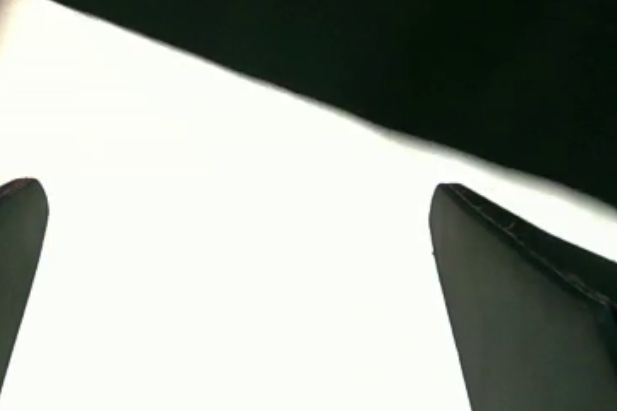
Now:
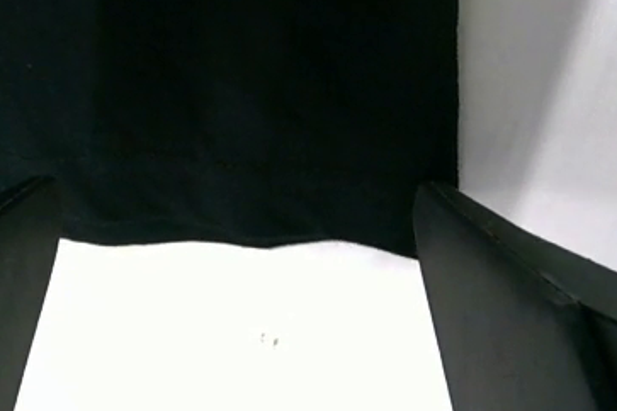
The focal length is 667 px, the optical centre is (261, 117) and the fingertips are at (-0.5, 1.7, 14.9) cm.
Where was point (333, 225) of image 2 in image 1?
[569, 171]
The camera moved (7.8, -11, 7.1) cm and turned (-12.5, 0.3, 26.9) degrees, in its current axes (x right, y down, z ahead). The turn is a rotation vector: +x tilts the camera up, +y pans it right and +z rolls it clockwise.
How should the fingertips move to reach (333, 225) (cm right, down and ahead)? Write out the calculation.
In image 1: (569, 171)
Lens distortion: small
Corrected for the turn = (569, 171) rotated by (12.5, -0.3, -26.9) degrees = (531, -119)
Shift in y = -119 - 225 = -344 px
Pixels from centre = -119 - 117 = -236 px
Depth = (focal length * move down - pixels from centre * move ahead) / shift = (667 * (-11) - (-236) * 7.1) / (-344) = (-7337 - (-1675.6)) / (-344) = -5661.4 / (-344) = 16.5 cm
Right of the camera = (x - centre x) * depth / focal length = (333 - 261) * 16.5 / 667 = 1.8 cm
Down from the camera = (y - centre y) * depth / focal length = (225 - 117) * 16.5 / 667 = 2.7 cm
Offset = (right, down, depth) - fingertips = (1.8, 2.7, 16.5) - (-0.5, 1.7, 14.9) = (2.3, 1.0, 1.6) cm
Would closing now pinch that exact spot? no
